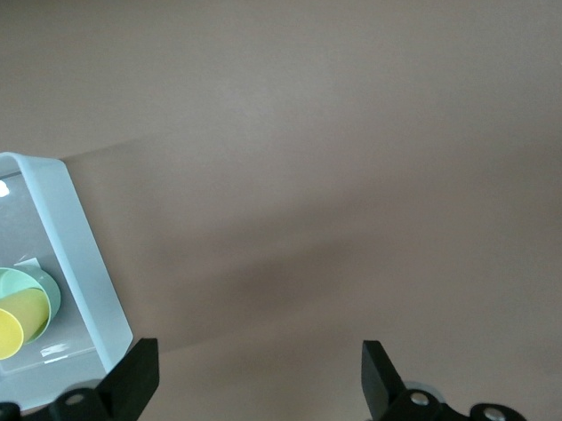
* **distance the bowl at (x=44, y=286) to the point at (x=146, y=349):** 48.1 cm.
* **distance the point at (x=550, y=203) to the cup at (x=16, y=326):** 79.7 cm.
* **distance the point at (x=25, y=299) to the point at (x=553, y=72):** 82.7 cm.
* **distance the point at (x=398, y=145) to the point at (x=297, y=410):** 48.3 cm.
* **the bowl at (x=44, y=286) z-depth:** 51.1 cm.
* **the point at (x=25, y=299) camera distance:** 48.2 cm.
* **the point at (x=468, y=295) camera depth:** 56.8 cm.
* **depth at the cup at (x=16, y=326):** 44.4 cm.
